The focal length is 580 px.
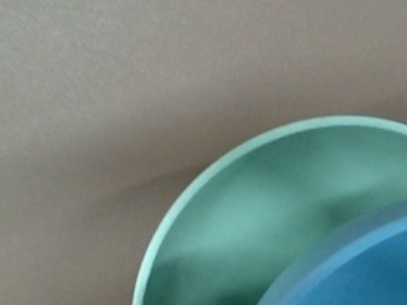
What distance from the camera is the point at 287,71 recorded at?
8.78 inches

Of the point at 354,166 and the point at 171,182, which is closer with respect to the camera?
the point at 354,166

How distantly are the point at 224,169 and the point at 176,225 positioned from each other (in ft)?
0.083

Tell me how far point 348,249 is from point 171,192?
109 mm

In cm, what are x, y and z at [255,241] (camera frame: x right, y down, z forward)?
(2.0, 3.4, 21.3)

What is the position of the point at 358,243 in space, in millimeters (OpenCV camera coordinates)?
(35, 21, 126)

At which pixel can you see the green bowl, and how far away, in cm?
(238, 247), 21.3 cm

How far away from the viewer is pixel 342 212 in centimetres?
21.2

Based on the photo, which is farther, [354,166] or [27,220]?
[27,220]

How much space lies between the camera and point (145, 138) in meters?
0.222

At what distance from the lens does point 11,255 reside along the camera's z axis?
8.79 inches

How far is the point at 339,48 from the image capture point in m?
0.223

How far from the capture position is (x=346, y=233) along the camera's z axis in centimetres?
13.5

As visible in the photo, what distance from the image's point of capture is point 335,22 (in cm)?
22.2

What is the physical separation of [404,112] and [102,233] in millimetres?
129

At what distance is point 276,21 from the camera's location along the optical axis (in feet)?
0.723

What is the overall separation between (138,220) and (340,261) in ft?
0.374
